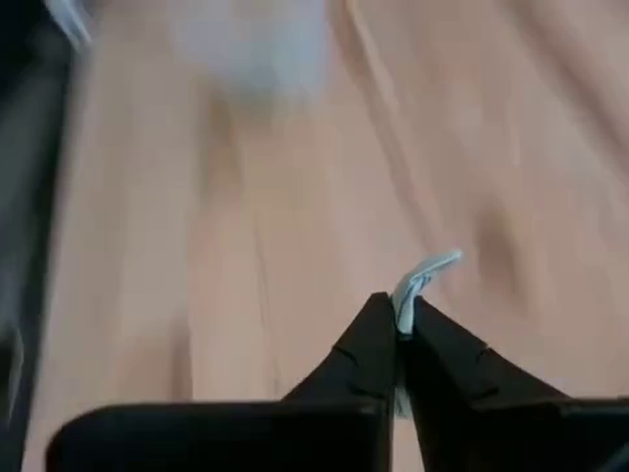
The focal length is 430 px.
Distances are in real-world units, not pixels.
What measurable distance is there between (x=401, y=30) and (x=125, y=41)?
0.240 metres

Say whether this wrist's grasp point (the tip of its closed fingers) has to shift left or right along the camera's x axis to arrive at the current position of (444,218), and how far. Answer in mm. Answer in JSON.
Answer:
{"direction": "right", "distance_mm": 38}

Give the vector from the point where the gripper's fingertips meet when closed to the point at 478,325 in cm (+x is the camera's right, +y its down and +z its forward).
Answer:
(4.4, 1.8, 6.0)

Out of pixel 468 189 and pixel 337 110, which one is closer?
pixel 468 189

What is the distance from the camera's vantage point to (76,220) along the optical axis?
288 mm

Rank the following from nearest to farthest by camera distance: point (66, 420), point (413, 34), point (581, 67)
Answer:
point (581, 67)
point (66, 420)
point (413, 34)

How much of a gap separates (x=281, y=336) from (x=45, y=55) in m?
0.367

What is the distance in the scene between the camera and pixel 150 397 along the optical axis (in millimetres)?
211

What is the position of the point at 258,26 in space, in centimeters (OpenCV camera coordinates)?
(-3.9, -15.1, 31.2)

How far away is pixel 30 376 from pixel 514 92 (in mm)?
295

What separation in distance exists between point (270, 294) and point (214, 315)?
0.031 metres

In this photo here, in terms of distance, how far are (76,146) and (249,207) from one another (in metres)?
0.168

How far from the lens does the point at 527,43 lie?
22.0 cm

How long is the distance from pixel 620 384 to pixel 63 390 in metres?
0.256

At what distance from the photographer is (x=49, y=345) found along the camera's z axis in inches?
9.80

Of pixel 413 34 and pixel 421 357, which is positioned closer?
pixel 421 357

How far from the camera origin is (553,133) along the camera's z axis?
0.191 metres

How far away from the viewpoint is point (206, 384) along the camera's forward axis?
0.665 feet

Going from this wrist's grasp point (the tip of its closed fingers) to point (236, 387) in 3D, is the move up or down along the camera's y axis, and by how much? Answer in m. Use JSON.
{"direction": "down", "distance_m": 0.050}

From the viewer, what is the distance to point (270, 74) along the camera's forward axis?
28.4cm

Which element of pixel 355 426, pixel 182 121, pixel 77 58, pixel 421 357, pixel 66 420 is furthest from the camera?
pixel 77 58

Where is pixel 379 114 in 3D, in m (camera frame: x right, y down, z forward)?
(0.037, -0.068, 0.236)

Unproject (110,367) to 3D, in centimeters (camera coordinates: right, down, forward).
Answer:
(-10.3, 6.7, 22.7)

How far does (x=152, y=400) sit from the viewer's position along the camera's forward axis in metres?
0.210

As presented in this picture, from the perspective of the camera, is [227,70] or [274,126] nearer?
[274,126]

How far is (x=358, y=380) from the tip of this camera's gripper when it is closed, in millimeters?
48

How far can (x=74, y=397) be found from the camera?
0.228 meters
